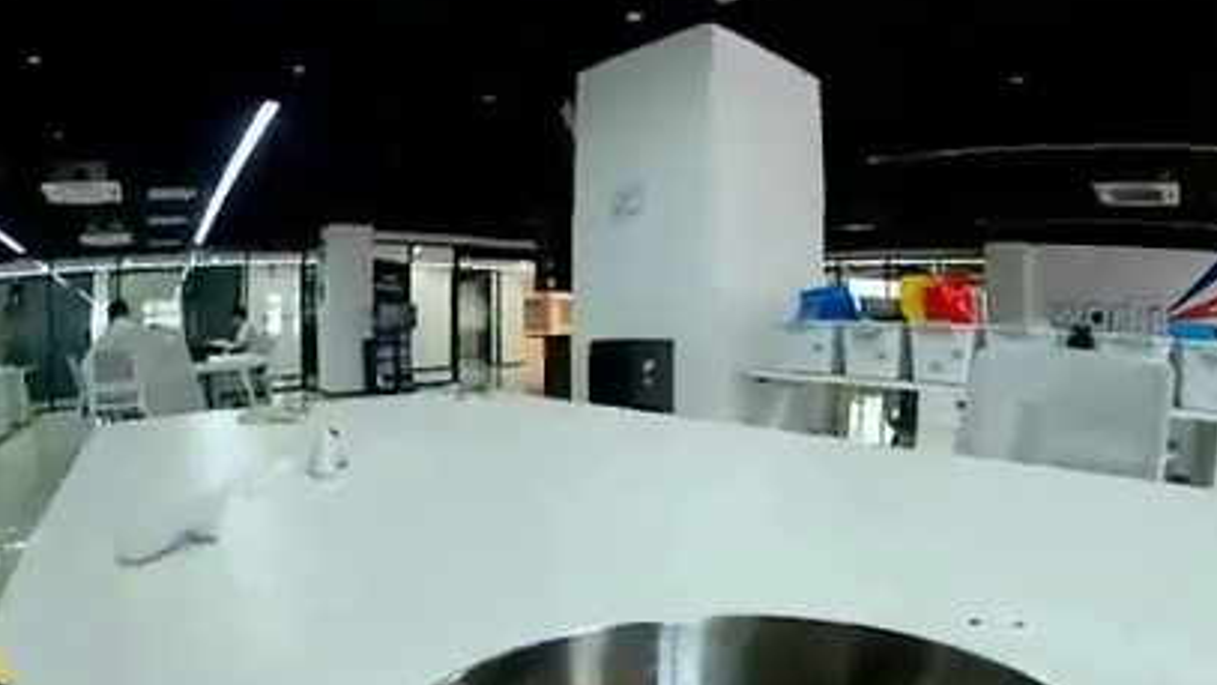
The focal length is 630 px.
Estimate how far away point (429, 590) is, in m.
0.44
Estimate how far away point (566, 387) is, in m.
3.86
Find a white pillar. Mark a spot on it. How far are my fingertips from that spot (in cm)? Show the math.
Where the fingertips would meet: pixel (698, 666), depth ≈ 12.8 cm
White pillar: pixel (698, 130), depth ≈ 290.9 cm
Ahead = object depth − fingertip depth = 290.9 − 12.8 = 278.1 cm
Right of the fingertips ≈ 24.8 cm
Down from the fingertips ≈ -144.2 cm
Distance = √(ahead² + right² + down²) = √(278.1² + 24.8² + (-144.2)²) = 314.2 cm
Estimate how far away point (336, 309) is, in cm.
590.6
